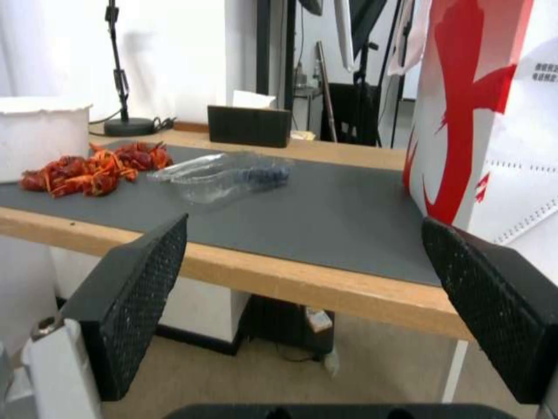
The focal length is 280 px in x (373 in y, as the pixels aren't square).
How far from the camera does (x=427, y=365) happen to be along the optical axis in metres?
1.262

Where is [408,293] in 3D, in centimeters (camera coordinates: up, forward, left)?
(-6.2, 28.1, -12.6)

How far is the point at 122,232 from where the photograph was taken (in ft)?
1.175

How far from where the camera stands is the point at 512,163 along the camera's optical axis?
0.853ft

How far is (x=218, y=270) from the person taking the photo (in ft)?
1.026

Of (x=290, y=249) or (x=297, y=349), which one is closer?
(x=290, y=249)

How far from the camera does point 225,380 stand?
1152 millimetres

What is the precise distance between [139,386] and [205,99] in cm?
88.1

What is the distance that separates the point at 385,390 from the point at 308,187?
3.048 ft

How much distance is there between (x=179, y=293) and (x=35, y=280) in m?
0.700

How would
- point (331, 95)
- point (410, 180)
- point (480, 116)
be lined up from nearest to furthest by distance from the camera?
point (480, 116), point (410, 180), point (331, 95)

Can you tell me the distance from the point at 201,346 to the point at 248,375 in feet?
0.825

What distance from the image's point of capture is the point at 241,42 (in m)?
1.026

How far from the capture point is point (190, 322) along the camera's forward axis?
126.9 centimetres

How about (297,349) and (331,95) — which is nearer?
(297,349)

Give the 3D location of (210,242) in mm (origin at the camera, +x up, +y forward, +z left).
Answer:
(-30, 346, 87)

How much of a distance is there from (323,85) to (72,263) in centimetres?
216.2

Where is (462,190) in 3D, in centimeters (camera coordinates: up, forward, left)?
(1.6, 29.5, -19.0)

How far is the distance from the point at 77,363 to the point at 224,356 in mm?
1293

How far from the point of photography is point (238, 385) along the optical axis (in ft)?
3.741

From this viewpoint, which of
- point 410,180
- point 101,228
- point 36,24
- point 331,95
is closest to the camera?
point 101,228

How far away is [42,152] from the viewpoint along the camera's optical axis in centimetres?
47.5

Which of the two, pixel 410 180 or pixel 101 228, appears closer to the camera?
pixel 101 228
